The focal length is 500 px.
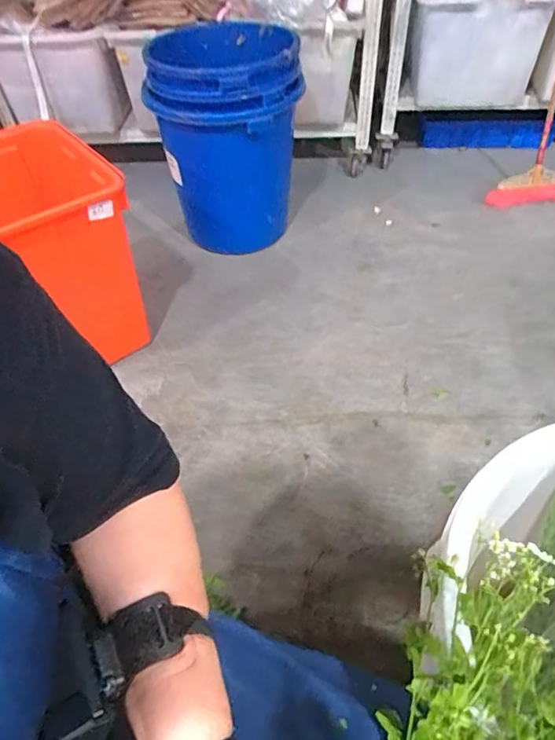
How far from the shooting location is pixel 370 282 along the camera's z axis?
1794mm

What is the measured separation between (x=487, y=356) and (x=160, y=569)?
55.80 inches

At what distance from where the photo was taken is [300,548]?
114.4 centimetres

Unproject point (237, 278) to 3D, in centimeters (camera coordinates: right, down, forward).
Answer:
(-14.6, -33.7, 184.7)

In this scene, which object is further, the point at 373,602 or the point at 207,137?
the point at 207,137

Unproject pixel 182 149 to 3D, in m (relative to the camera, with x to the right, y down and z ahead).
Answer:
(-0.302, -0.704, 1.605)

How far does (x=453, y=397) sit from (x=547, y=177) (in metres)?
1.211

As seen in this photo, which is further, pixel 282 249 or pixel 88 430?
pixel 282 249

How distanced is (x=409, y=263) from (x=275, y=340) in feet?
1.975

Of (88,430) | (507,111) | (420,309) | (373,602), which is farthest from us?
(507,111)

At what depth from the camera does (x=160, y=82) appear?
147.8 cm

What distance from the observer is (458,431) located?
1337mm

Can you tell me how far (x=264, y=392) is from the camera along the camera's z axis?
4.791 ft

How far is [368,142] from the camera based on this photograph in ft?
7.339

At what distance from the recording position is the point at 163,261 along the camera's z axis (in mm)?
1870

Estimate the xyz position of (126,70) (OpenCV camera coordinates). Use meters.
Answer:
(-0.569, -1.128, 1.891)

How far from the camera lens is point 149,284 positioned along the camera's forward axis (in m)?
1.775

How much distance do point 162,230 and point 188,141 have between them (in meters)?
0.501

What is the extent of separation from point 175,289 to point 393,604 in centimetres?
122.1

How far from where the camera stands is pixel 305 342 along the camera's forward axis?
64.81 inches

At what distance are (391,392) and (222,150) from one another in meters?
0.896

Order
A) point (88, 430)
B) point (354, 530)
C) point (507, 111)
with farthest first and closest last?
point (507, 111) → point (354, 530) → point (88, 430)
